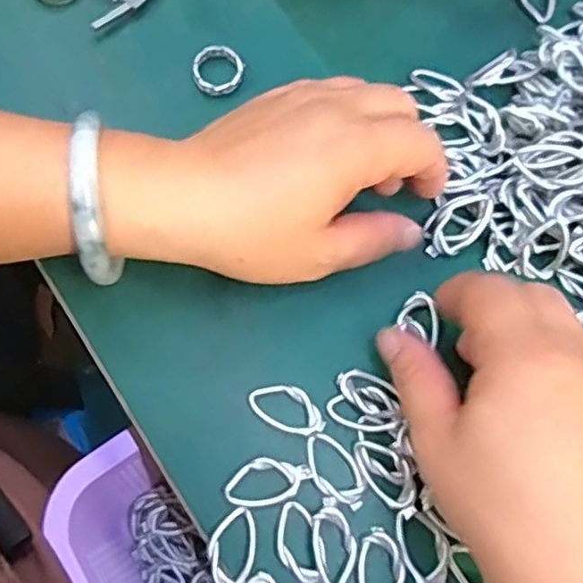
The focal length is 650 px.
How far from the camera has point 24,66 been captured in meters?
0.312

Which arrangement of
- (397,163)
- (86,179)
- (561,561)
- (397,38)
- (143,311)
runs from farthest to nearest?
(397,38)
(143,311)
(397,163)
(86,179)
(561,561)

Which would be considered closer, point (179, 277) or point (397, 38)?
point (179, 277)

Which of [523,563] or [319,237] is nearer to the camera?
[523,563]

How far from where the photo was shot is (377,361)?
0.968 ft

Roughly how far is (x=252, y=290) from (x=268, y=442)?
6.7 cm

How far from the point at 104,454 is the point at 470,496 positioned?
17.6 cm

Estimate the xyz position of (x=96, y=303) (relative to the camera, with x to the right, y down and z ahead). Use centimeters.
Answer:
(-8.9, 0.5, 28.8)

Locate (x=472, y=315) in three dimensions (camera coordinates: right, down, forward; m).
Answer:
(0.066, 0.008, 0.253)

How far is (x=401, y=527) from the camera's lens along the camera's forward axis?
28.2 centimetres

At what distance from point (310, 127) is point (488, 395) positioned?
113mm

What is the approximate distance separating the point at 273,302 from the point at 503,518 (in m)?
0.128

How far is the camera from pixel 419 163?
26.1 centimetres

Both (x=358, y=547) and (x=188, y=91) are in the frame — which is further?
(x=188, y=91)

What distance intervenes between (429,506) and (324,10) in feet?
0.806

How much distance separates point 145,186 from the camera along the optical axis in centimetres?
23.8

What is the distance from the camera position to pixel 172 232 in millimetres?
236

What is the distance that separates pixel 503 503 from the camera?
0.711 feet

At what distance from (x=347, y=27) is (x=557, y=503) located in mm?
246

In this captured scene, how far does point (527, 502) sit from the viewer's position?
21.2cm

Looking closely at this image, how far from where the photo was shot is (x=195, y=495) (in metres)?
0.277

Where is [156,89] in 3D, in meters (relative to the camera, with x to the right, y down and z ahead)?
(-0.067, -0.100, 0.315)

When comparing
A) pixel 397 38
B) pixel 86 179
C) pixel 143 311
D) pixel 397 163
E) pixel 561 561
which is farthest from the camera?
pixel 397 38
